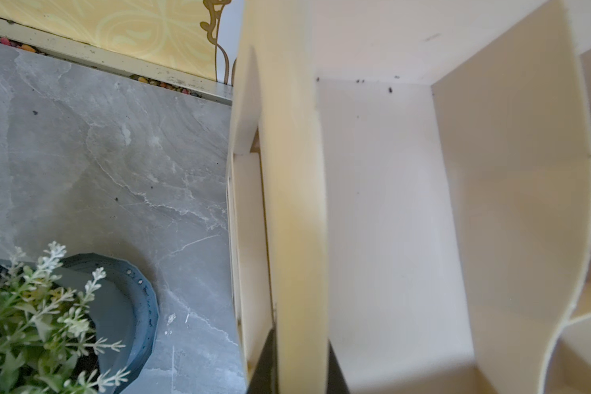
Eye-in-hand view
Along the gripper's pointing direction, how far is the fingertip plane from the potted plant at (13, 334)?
Something like 3.0 centimeters.
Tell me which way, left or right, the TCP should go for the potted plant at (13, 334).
Left, that's it.
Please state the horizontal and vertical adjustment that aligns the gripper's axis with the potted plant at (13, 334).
Shift 14.5 centimeters to the left and 3.5 centimeters down.
